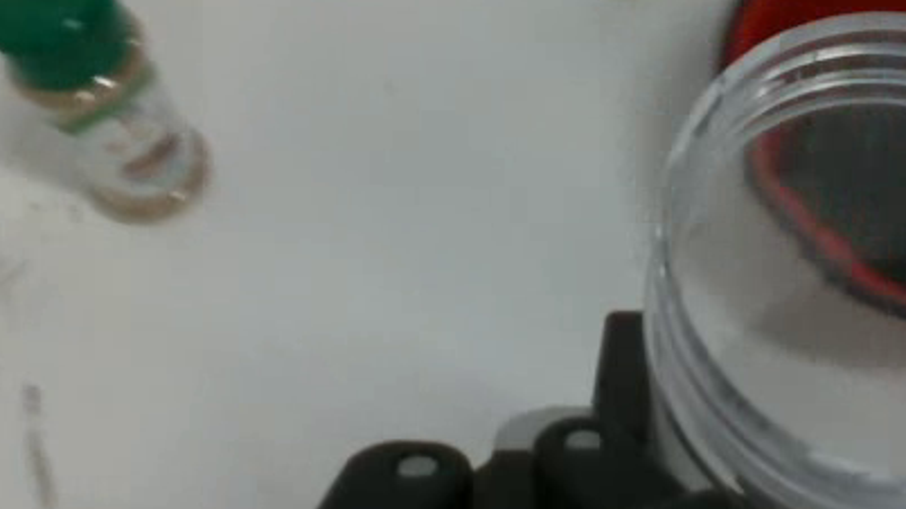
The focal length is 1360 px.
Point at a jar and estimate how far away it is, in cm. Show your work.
Position in the image: (46, 10)
Endpoints: (44, 112), (144, 47)
Span in the image = √((144 − 44)² + (112 − 47)²) = 119 px
Actual span ≈ 3.2 cm
Depth = focal length × actual span ÷ span in the image = 1360 × 3.2 ÷ 119 = 36.6 cm
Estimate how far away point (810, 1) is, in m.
0.430
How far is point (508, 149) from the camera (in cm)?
45.4
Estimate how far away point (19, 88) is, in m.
0.375
